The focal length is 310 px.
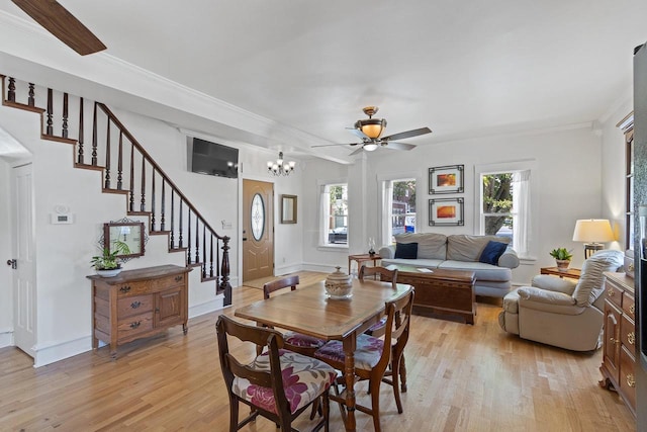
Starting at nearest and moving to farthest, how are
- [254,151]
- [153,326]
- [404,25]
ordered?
1. [404,25]
2. [153,326]
3. [254,151]

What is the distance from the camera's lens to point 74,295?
3160 mm

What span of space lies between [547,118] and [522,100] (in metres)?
1.07

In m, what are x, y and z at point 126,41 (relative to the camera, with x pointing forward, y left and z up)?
(2.47, 1.55, 1.37)

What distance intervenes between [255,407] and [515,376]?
2256 mm

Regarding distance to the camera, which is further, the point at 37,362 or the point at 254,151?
the point at 254,151

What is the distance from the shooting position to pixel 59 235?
3.07 metres

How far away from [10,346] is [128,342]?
3.91ft

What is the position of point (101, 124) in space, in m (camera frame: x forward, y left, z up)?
(3.77, 2.67, 1.10)

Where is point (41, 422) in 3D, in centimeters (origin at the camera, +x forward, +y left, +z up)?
(211, 190, -139)

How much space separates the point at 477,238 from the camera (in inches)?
213

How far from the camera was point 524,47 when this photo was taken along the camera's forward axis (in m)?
2.58

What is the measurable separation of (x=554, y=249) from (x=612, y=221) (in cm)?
92

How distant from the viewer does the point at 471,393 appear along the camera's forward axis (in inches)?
94.8

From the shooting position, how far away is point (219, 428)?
80.0 inches

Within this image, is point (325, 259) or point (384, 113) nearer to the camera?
point (384, 113)

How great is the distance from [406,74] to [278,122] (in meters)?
2.14

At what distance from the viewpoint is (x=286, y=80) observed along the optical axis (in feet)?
10.5

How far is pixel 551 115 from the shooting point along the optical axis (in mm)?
4371

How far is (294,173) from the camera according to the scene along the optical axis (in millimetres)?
7621

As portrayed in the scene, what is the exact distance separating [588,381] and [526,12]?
9.43 feet

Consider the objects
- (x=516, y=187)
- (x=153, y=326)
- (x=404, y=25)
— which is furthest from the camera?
(x=516, y=187)

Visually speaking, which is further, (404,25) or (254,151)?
(254,151)
